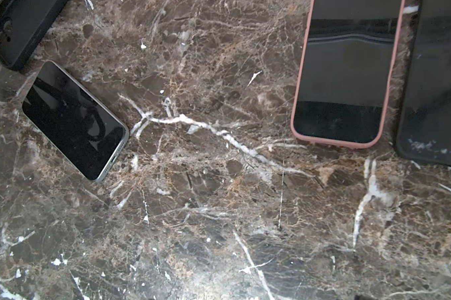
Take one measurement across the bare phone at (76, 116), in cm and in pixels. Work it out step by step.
True size ≈ 7.4 cm
Opposite edges: (52, 143), (95, 98)
Size in pixels = √((95 - 52)² + (143 - 98)²) = 62 px
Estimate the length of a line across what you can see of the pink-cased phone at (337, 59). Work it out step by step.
True size ≈ 7.3 cm
Opposite edges: (302, 54), (392, 69)
Size in pixels = √((392 - 302)² + (69 - 54)²) = 91 px
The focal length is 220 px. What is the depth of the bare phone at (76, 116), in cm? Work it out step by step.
Distance = focal length · true size / size in pixels = 220 · 7.4 / 62 = 26.3 cm
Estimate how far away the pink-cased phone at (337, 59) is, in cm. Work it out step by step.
Distance = focal length · true size / size in pixels = 220 · 7.3 / 91 = 17.6 cm
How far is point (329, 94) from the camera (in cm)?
18.8
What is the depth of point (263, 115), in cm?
21.0
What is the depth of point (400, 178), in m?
0.18
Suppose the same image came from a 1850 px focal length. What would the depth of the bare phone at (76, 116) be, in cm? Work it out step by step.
Distance = focal length · true size / size in pixels = 1850 · 7.4 / 62 = 220.8 cm
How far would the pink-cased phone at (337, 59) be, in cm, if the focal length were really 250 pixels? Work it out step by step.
Distance = focal length · true size / size in pixels = 250 · 7.3 / 91 = 20.1 cm
